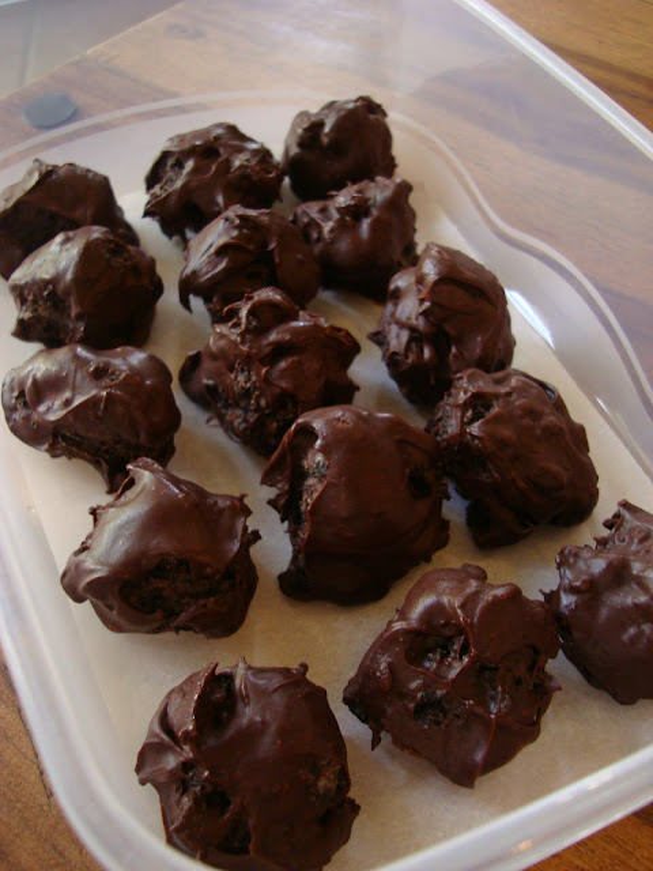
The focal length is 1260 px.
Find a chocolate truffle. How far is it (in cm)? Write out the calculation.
Position in the image: (459, 674)
Edges: (399, 747), (521, 595)
Size in pixels = sqrt((521 - 399)**2 + (747 - 595)**2) = 195 px
Actual size ~ 3.6 cm
Depth = focal length * actual size / size in pixels = 1260 * 3.6 / 195 = 23.3 cm
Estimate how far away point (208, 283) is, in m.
0.289
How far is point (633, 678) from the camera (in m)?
0.241
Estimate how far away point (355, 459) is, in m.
0.246
